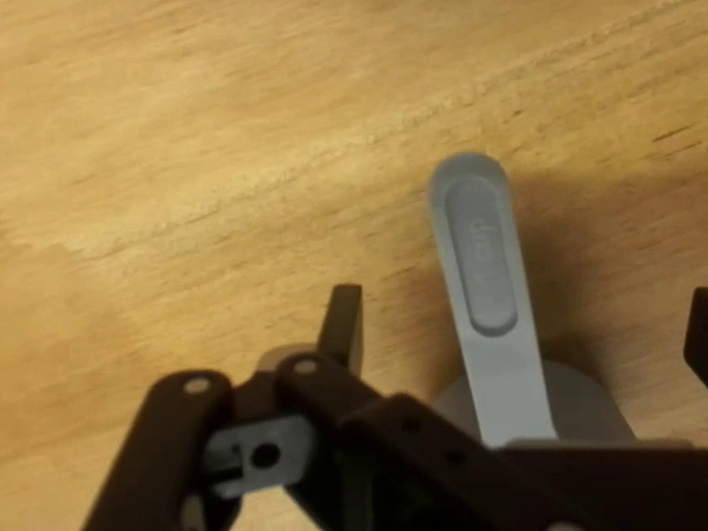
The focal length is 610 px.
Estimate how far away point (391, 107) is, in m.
0.19
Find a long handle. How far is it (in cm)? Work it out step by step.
Pixel: (470, 200)
Opposite edges: (452, 306), (527, 292)
Span in the image = √((527 − 452)² + (306 − 292)²) = 76 px
Real span ≈ 1.8 cm
Depth = focal length × real span / span in the image = 610 × 1.8 / 76 = 14.4 cm
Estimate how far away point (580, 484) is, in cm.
8.7
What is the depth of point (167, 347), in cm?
22.6
